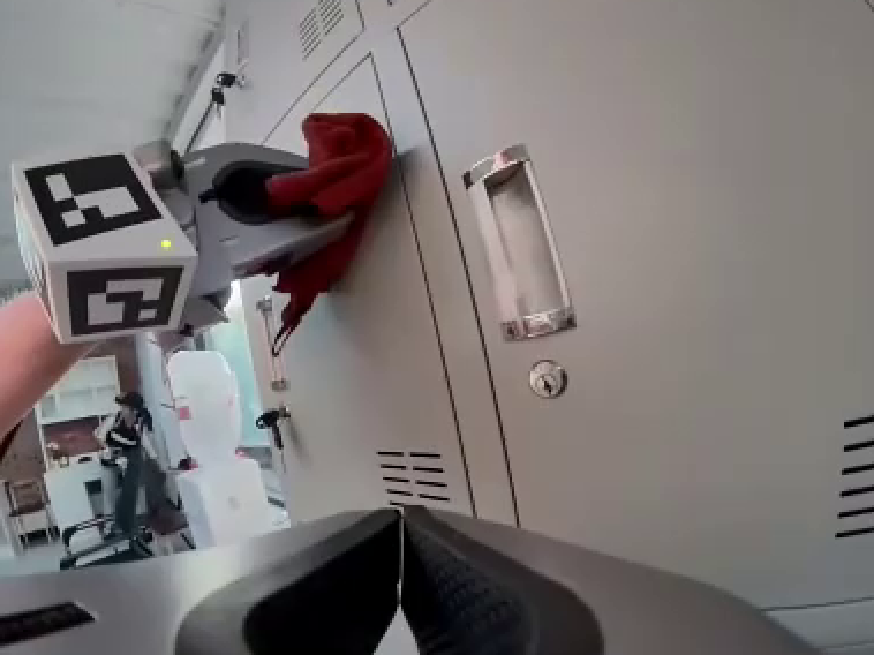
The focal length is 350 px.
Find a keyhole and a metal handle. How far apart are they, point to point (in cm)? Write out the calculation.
Keyhole: at (545, 381), depth ≈ 18.1 cm
Metal handle: at (510, 243), depth ≈ 18.6 cm
Offset in the image plane ≈ 7.8 cm
Depth offset = 18.6 - 18.1 = 0.5 cm
Distance = √(offset in the image plane² + depth offset²) = √(7.8² + 0.5²) = 7.8 cm
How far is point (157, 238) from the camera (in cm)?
13.2
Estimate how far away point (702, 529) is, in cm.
12.8
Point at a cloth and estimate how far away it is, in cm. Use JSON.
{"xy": [340, 169], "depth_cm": 19.8}
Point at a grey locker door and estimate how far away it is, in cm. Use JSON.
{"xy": [353, 365], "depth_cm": 28.5}
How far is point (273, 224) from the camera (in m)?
0.202
